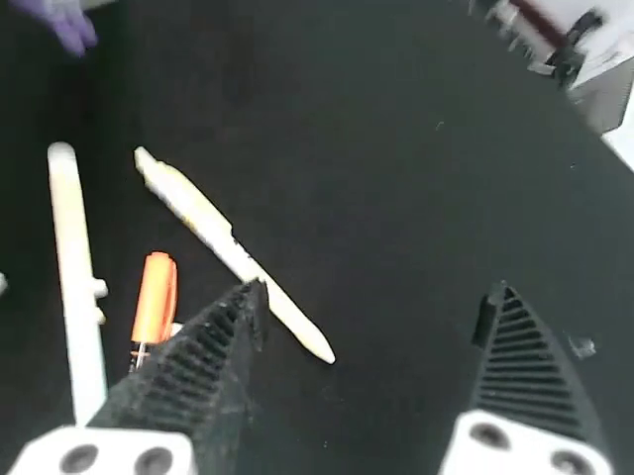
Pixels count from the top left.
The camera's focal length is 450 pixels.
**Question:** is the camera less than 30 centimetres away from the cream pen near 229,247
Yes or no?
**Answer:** yes

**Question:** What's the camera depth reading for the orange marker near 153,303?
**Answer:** 21.1 centimetres

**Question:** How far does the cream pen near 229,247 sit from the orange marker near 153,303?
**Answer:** 4.6 centimetres

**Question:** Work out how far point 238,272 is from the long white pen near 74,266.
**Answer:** 7.4 centimetres

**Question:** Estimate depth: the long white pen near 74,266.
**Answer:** 20.4 centimetres

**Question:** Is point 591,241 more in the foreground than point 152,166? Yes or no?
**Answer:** no

